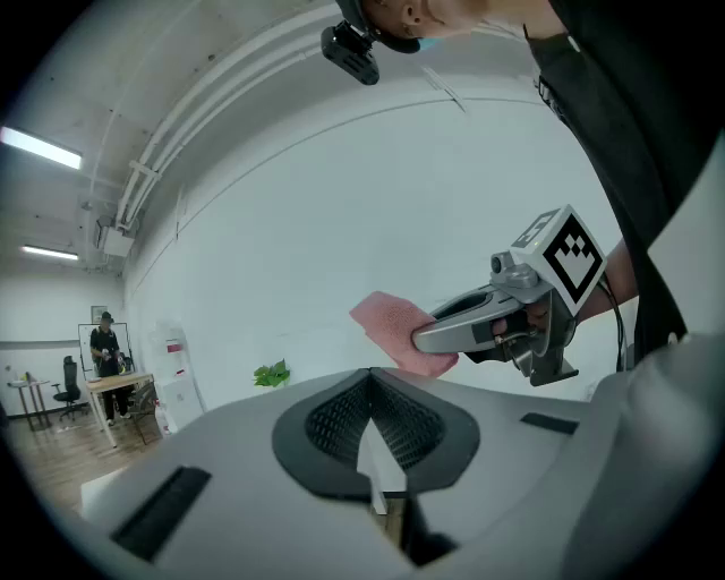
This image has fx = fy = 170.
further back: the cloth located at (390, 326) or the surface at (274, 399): cloth located at (390, 326)
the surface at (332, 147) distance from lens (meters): 0.792
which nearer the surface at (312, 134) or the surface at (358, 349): surface at (358, 349)
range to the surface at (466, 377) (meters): 0.582
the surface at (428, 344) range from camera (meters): 0.162
